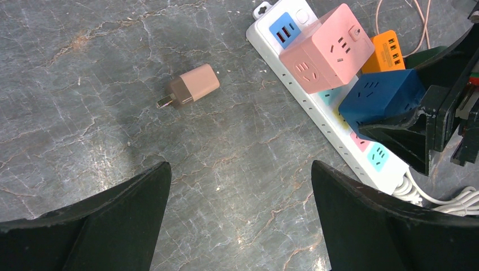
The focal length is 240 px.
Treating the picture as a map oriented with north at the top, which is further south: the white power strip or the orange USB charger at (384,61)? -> the white power strip
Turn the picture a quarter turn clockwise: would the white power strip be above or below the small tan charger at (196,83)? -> below
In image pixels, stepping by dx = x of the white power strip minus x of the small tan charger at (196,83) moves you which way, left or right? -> right
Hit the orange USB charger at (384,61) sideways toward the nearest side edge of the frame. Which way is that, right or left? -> right
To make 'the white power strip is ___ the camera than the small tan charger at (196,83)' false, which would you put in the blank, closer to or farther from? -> closer to
